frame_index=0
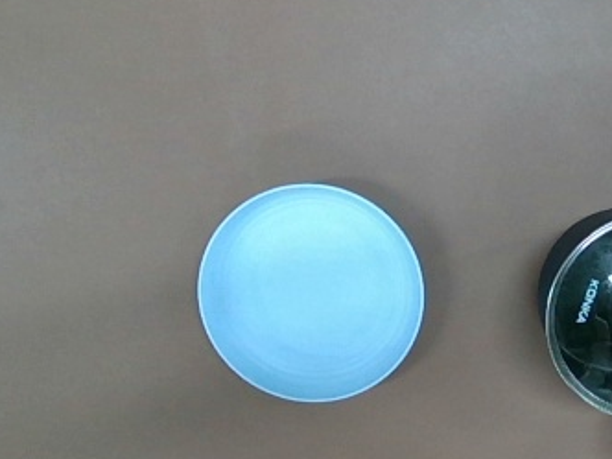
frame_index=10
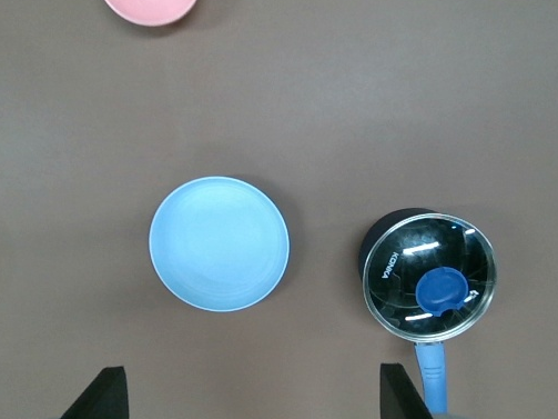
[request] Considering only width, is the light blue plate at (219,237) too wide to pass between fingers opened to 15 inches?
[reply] No
